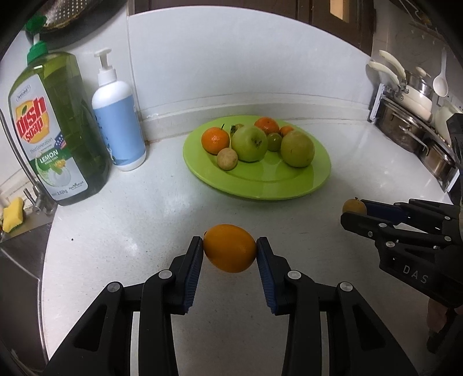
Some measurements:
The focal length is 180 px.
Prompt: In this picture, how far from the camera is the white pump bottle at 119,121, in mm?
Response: 184

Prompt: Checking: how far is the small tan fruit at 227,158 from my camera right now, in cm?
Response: 22.0

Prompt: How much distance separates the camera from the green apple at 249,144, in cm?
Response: 21.7

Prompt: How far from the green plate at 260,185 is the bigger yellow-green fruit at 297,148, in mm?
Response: 73

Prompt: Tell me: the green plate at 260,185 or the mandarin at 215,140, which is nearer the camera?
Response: green plate

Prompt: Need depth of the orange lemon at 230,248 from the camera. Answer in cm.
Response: 10.9

